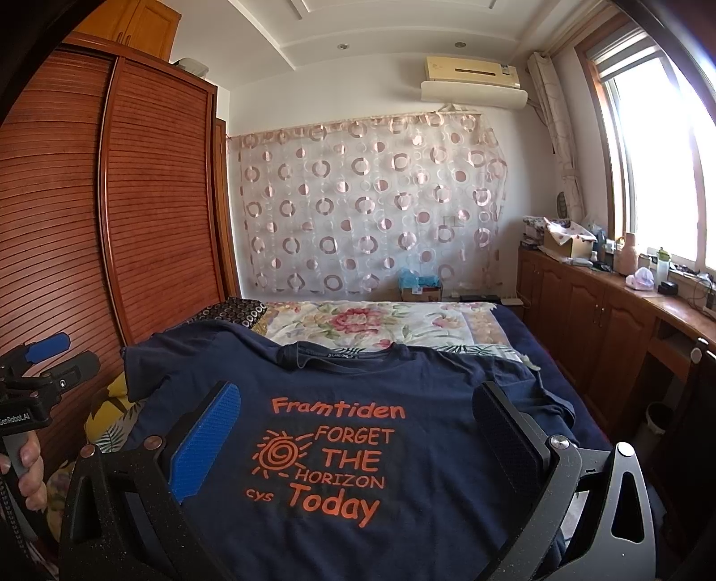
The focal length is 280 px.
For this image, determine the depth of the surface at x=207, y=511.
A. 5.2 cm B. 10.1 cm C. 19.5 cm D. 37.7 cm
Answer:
C.
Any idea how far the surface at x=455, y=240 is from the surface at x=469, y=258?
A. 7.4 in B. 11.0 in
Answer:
A.
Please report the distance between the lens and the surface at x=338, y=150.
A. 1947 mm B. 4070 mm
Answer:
A.
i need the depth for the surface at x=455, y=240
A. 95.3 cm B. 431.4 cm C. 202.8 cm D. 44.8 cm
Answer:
C.
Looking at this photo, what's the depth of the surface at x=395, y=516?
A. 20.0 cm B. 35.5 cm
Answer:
A.
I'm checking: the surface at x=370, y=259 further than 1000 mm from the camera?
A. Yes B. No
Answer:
A.
